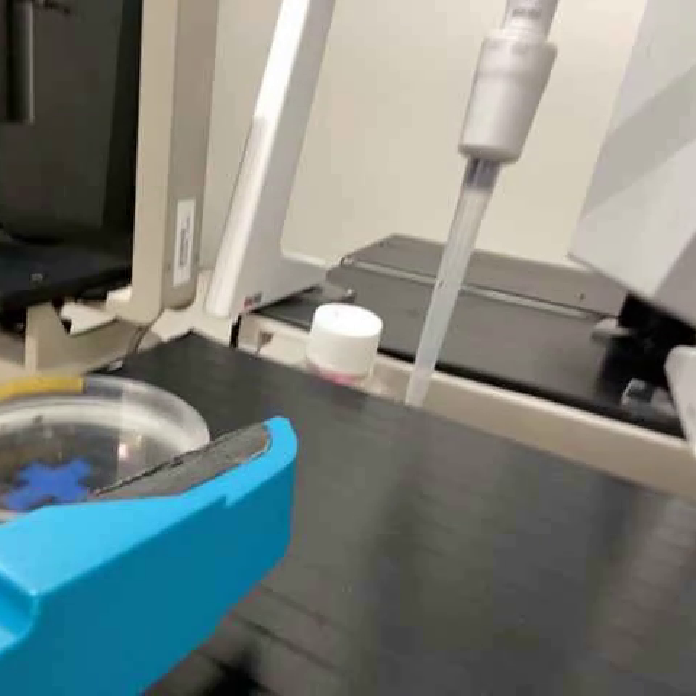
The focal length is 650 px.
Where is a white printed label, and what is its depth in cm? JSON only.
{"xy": [183, 271], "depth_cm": 43.3}
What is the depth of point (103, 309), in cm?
44.2
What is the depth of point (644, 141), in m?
0.525
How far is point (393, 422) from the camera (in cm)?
34.5
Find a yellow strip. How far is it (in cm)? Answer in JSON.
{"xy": [34, 384], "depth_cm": 25.6}
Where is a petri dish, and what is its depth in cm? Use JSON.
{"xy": [15, 448], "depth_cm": 23.9}
